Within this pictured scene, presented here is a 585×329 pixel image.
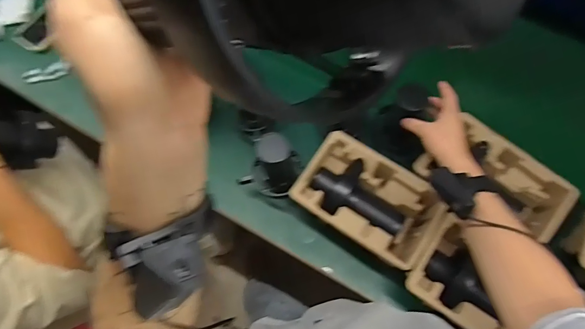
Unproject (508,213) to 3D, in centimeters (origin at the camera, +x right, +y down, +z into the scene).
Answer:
(26.4, 6.0, 46.6)

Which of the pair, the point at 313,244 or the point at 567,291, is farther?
the point at 313,244

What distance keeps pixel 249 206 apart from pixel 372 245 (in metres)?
0.25

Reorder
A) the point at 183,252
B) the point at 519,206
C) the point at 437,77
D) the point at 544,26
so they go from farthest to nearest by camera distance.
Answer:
1. the point at 437,77
2. the point at 544,26
3. the point at 519,206
4. the point at 183,252

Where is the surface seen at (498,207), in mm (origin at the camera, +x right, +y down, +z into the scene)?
(256, 54, 474)

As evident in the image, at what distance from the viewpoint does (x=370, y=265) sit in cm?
70.3

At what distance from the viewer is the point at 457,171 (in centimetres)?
52.7

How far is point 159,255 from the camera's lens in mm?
208

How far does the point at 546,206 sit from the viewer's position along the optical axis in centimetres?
62.6

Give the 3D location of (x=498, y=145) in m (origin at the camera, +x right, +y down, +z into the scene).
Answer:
(0.351, -0.033, 0.650)

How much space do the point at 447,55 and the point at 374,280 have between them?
0.69 m

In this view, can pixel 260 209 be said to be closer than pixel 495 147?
No

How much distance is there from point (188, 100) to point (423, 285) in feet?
1.69

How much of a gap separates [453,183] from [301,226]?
31.4 centimetres

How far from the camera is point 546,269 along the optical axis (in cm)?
40.3

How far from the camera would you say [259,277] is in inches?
51.97

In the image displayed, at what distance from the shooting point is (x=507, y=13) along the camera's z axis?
0.91m

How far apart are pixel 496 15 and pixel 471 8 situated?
2.54 inches

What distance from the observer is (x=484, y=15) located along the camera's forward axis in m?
0.94

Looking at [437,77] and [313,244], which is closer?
[313,244]

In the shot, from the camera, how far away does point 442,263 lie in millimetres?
618

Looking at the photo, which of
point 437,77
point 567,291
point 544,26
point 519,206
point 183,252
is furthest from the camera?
point 437,77

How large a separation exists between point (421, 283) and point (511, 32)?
68.5cm
